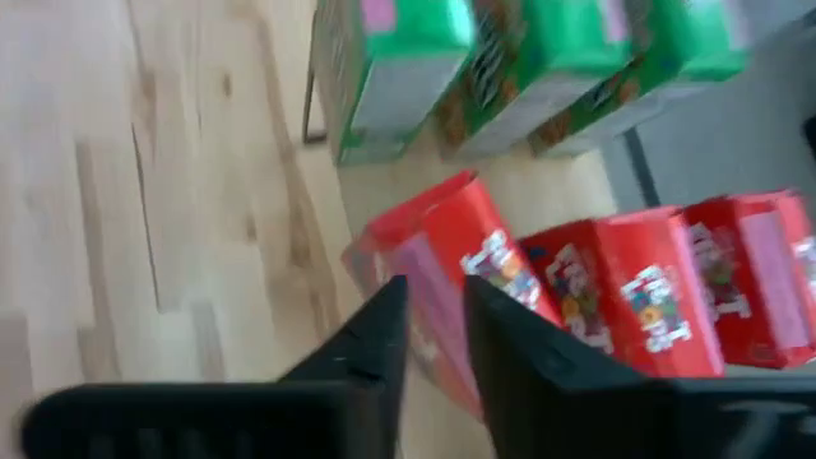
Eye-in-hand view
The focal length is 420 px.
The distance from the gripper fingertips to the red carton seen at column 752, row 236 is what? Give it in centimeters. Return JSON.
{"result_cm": 15.0}

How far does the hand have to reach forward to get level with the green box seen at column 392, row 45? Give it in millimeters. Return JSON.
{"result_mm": 61}

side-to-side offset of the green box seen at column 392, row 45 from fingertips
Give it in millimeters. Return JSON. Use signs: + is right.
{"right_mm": -16}

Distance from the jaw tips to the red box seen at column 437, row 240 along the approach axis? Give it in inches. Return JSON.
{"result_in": 0.9}

